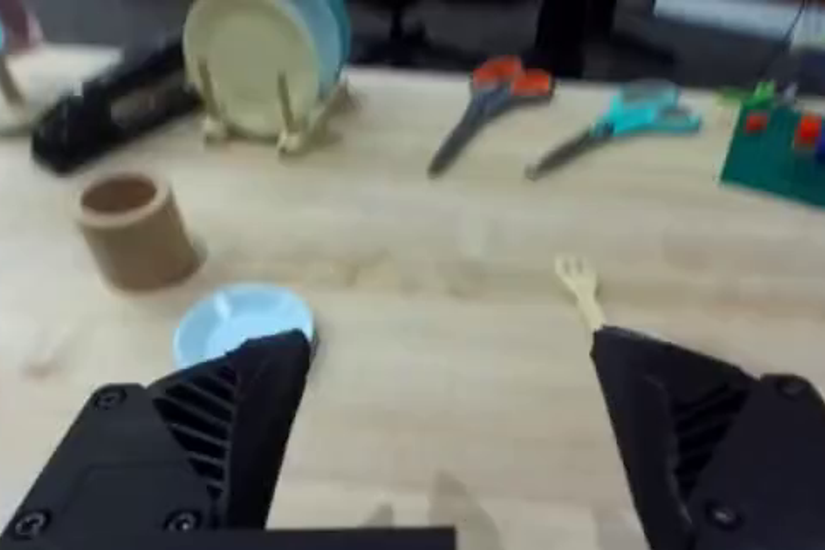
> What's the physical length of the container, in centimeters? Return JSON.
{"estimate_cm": 7.8}
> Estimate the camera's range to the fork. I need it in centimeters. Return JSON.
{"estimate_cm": 41.1}
